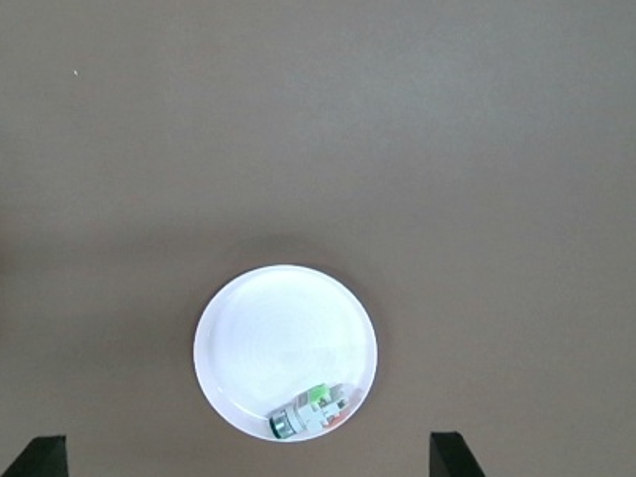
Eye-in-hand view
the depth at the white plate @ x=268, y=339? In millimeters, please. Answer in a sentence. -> That's 627 millimetres.
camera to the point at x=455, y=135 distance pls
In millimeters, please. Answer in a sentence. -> Its depth is about 604 millimetres.
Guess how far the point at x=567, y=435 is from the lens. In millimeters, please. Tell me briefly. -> Looks like 652 millimetres.
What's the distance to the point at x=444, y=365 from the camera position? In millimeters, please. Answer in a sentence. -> I'd say 639 millimetres.
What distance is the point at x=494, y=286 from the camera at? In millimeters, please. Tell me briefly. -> Depth: 627 millimetres.
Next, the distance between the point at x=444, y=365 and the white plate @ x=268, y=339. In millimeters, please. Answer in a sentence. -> It's about 182 millimetres.
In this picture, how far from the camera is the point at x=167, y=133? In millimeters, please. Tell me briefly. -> Looks like 600 millimetres.
